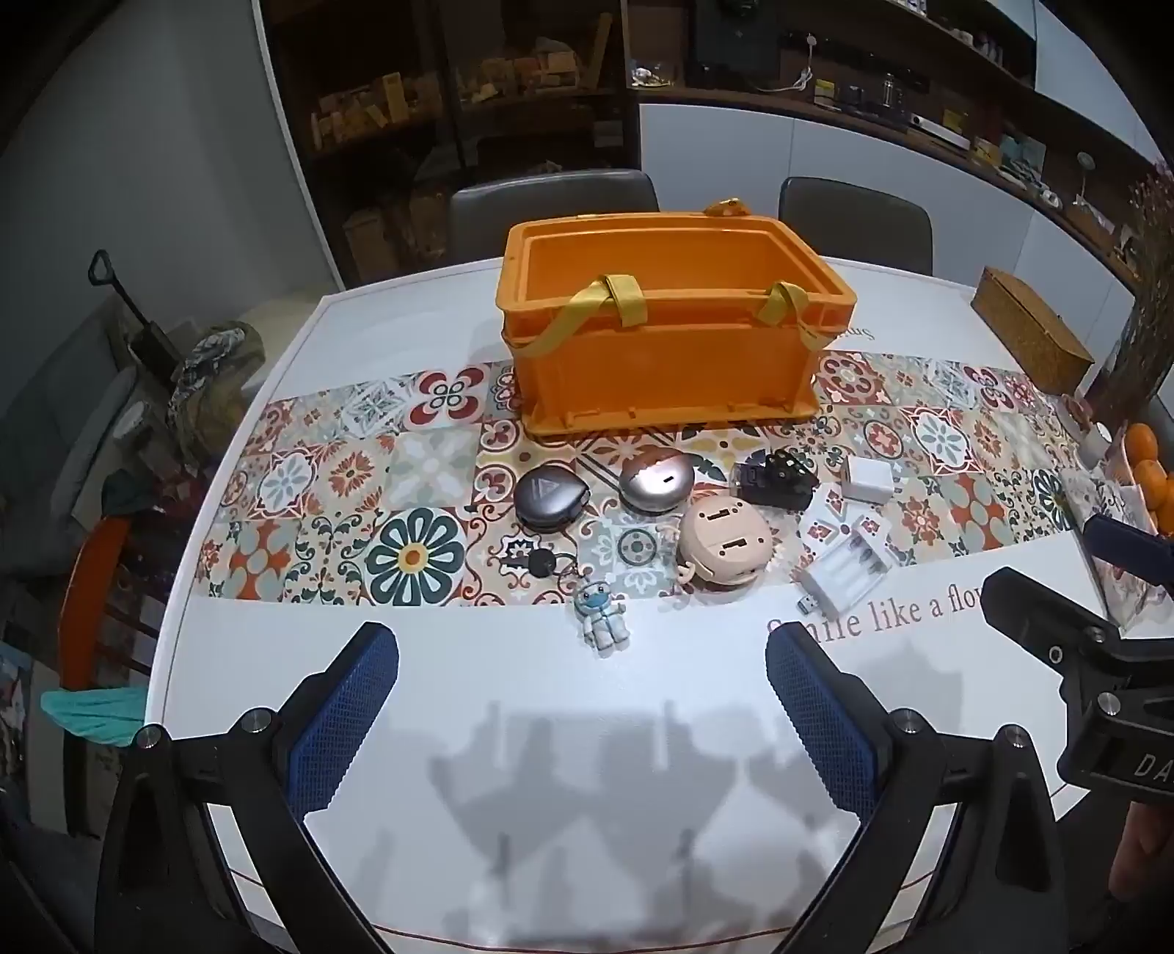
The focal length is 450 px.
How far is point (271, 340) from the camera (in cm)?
111.8
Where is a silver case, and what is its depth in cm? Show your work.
Position in the image: (657, 478)
Opposite edges: (621, 471), (691, 491)
Size in pixels = √((691 - 621)² + (491 - 471)²) = 73 px
Actual size ≈ 5.9 cm
Distance = focal length × actual size / size in pixels = 450 × 5.9 / 73 = 36.4 cm
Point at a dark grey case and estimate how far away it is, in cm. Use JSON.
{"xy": [551, 496], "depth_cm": 34.9}
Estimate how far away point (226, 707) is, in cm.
27.8
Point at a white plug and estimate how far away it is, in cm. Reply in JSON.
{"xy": [866, 481], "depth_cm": 33.8}
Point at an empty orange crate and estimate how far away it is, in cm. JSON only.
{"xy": [661, 353], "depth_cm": 34.7}
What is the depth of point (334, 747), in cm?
7.3
